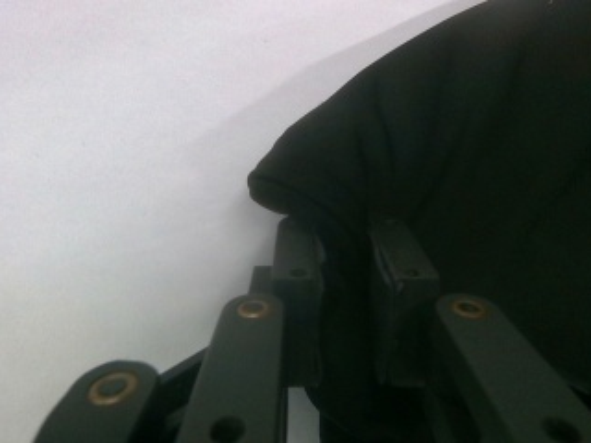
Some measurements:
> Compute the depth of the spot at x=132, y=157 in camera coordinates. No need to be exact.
Approximately 10 centimeters
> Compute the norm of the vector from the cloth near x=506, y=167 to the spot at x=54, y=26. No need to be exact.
Approximately 12 centimeters
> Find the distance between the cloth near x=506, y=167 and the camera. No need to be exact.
Approximately 10 centimeters
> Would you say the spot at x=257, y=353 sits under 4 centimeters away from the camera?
No
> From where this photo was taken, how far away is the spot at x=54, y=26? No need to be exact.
Approximately 10 centimeters
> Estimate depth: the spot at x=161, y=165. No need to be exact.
Approximately 10 centimeters
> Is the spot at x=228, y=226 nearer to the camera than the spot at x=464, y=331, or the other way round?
The spot at x=464, y=331
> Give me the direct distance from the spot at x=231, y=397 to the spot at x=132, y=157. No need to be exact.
Approximately 7 centimeters
